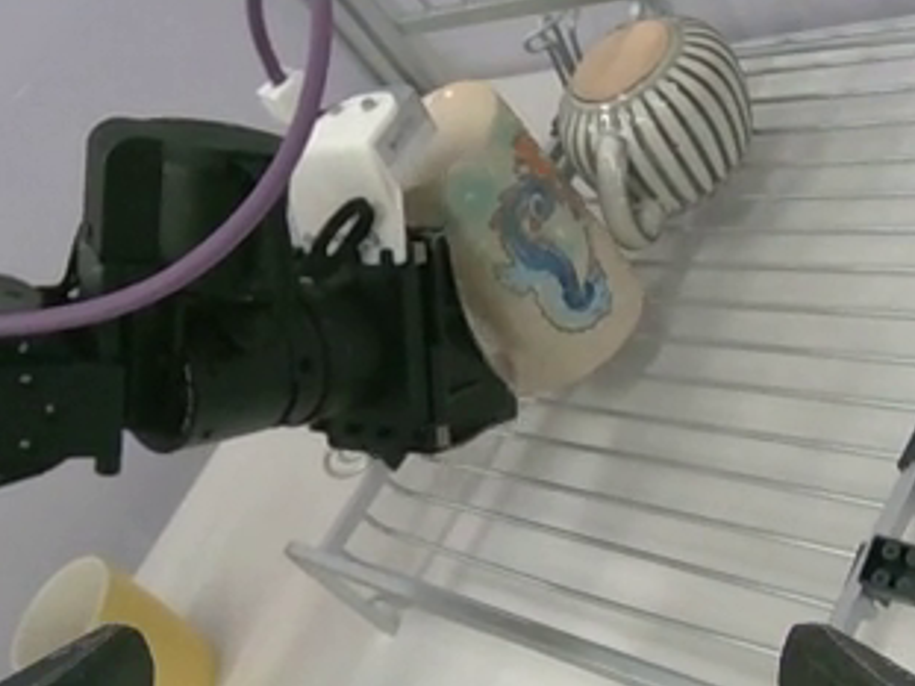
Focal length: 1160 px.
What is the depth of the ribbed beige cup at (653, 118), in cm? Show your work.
Physical span ≈ 9.9 cm
Edge pixels: (594, 48), (714, 190)
Span in pixels = √((714 − 594)² + (190 − 48)²) = 186 px
Distance from the camera = focal length × physical span ÷ span in pixels = 1160 × 9.9 ÷ 186 = 61.7 cm
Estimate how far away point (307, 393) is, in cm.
46.8
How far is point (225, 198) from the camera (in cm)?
40.3
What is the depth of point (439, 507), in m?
0.686
